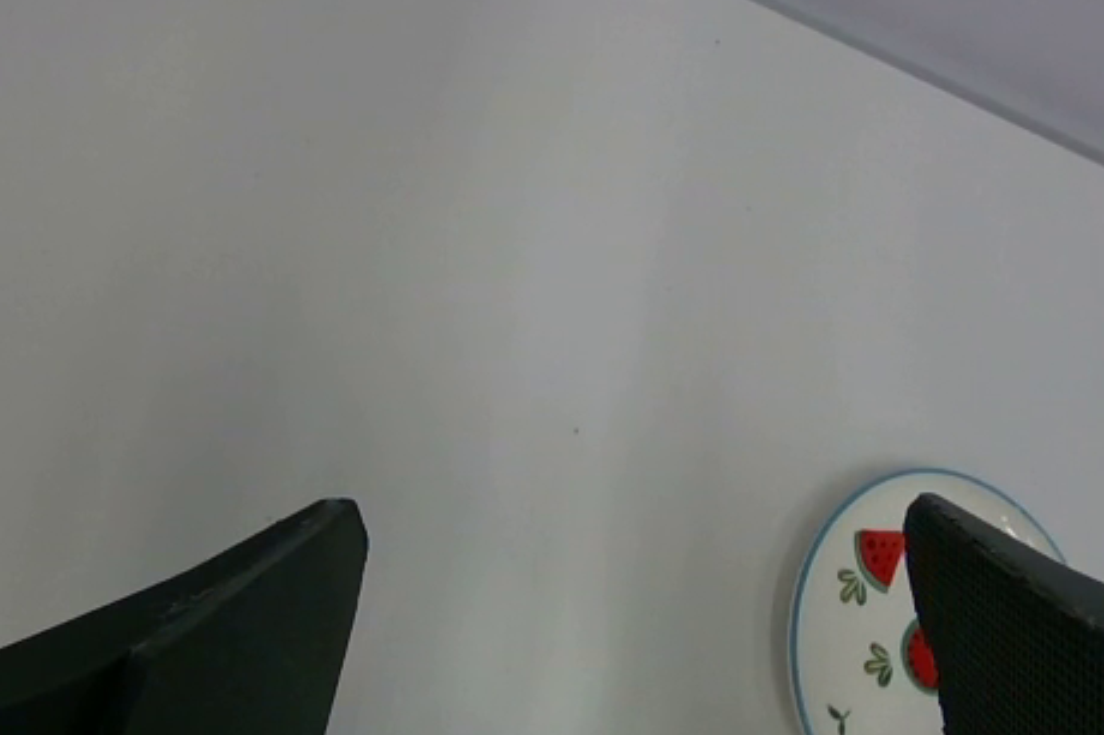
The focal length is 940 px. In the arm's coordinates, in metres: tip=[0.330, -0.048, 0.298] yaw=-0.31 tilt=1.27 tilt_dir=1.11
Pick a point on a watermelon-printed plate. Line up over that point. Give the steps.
Watermelon-printed plate: at (860, 656)
Going straight down, the gripper lands at: (356, 666)
Offset right in the picture ≈ 0.248 m
Offset up in the picture ≈ 0.012 m
Picture right, in the arm's axes = (cos(yaw), sin(yaw)) = (cos(-0.31), sin(-0.31)) = (0.952, -0.305)
Picture up, in the arm's axes = (-sin(yaw), cos(yaw)) = (0.305, 0.952)
Move = offset right * picture right + offset up * picture up = 0.248 * (0.952, -0.305) + 0.012 * (0.305, 0.952) = (0.240, -0.064) m
New position = tip + move = (0.330, -0.048) + (0.240, -0.064) = (0.570, -0.112) m
Length of the move = sqrt(0.240^2 + (-0.064)^2) = 0.248 m
Lined up already (within 0.02 m)? 0.248 >= 0.02, so no
